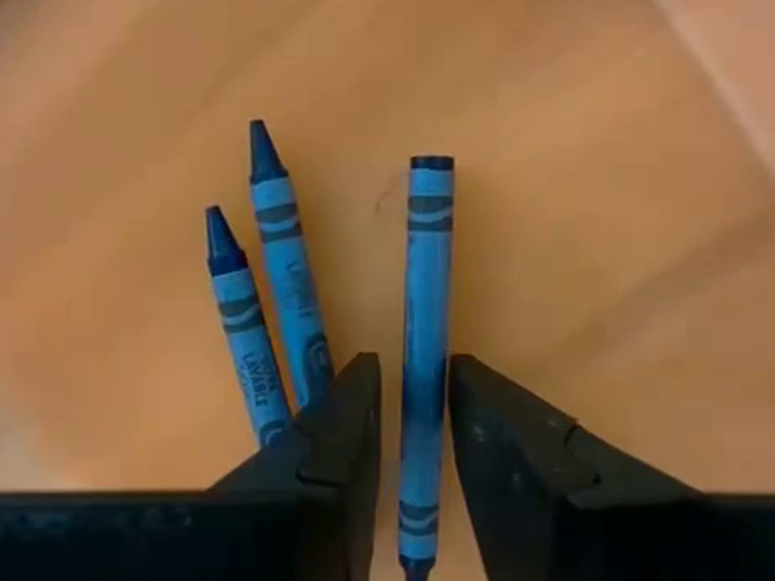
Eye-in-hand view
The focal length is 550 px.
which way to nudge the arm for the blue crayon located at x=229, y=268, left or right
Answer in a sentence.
To reach the blue crayon located at x=229, y=268, the hand has to go left.

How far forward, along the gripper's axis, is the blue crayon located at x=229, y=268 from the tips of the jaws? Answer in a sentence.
Along the gripper's pointing direction, the blue crayon located at x=229, y=268 lies ahead of the fingertips by 0.6 centimeters.

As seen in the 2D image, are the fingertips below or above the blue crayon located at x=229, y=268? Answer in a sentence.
The fingertips appear below the blue crayon located at x=229, y=268 in the 2D image.

